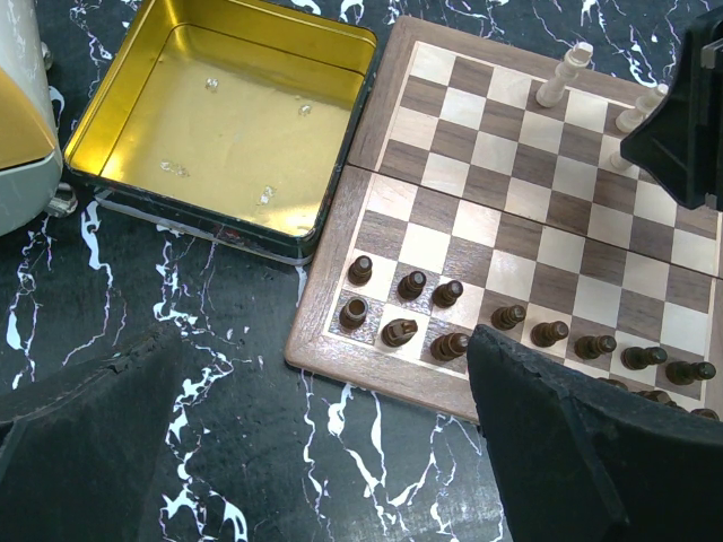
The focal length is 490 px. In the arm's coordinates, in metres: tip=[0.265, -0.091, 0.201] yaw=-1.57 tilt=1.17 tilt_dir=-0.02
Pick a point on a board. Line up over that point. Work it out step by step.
Board: at (485, 200)
Spot straight below the gripper: (309, 382)
Error right in the picture ≈ 0.121 m
Error up in the picture ≈ 0.125 m
Picture right, in the arm's axes = (cos(yaw), sin(yaw)) = (cos(-1.57), sin(-1.57)) = (0.001, -1.000)
Picture up, in the arm's axes = (-sin(yaw), cos(yaw)) = (1.000, 0.001)
Move = error right · picture right + error up · picture up = 0.121 · (0.001, -1.000) + 0.125 · (1.000, 0.001) = (0.125, -0.121) m
New position = tip + move = (0.265, -0.091) + (0.125, -0.121) = (0.390, -0.212) m
Length of the move = √(0.125² + (-0.121)²) = 0.174 m
Lined up before the move (within 0.02 m)? 0.174 ≥ 0.02, so no
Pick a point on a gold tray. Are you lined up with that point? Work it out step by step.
Gold tray: at (232, 146)
Spot straight below the gripper: (309, 382)
Error right in the picture ≈ -0.062 m
Error up in the picture ≈ 0.175 m
Picture right, in the arm's axes = (cos(yaw), sin(yaw)) = (cos(-1.57), sin(-1.57)) = (0.001, -1.000)
Picture up, in the arm's axes = (-sin(yaw), cos(yaw)) = (1.000, 0.001)
Move = error right · picture right + error up · picture up = -0.062 · (0.001, -1.000) + 0.175 · (1.000, 0.001) = (0.175, 0.062) m
New position = tip + move = (0.265, -0.091) + (0.175, 0.062) = (0.440, -0.029) m
Length of the move = √(0.175² + 0.062²) = 0.186 m
Lined up (within 0.02 m)? 0.186 ≥ 0.02, so no
